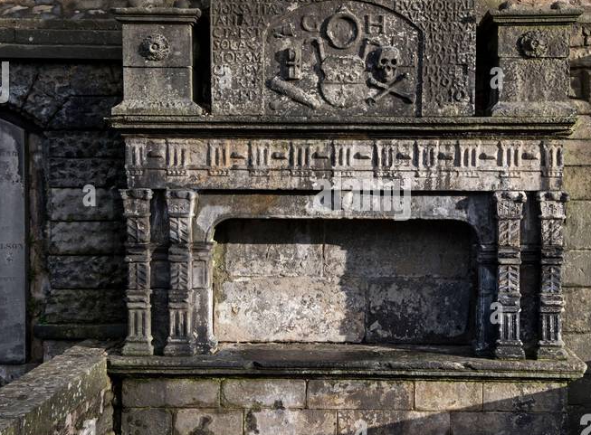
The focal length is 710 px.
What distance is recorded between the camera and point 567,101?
510cm

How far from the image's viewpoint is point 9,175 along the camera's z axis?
6.31 metres

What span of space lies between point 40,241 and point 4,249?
0.97ft

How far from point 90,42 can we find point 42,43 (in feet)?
1.26

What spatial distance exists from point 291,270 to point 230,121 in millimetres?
1329

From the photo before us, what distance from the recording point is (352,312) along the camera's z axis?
18.8 feet

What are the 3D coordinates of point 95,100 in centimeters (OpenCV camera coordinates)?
(-168, -99, 627)

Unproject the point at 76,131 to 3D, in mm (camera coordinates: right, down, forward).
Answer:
(-1835, -723, 6249)

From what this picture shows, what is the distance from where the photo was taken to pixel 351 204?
5.25m

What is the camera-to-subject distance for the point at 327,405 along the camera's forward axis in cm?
513

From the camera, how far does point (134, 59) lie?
5.40m

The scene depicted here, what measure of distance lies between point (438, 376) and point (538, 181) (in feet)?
5.23

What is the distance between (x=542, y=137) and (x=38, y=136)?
13.7 ft

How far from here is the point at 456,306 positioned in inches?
223

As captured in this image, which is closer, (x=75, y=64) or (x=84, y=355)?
(x=84, y=355)

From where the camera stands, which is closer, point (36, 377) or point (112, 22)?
point (36, 377)

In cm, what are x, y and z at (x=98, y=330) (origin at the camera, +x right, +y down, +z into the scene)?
(-165, 96, 616)

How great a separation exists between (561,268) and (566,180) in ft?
3.48

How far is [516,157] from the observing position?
200 inches

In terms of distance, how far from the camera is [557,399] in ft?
16.3

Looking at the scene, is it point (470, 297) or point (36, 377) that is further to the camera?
point (470, 297)
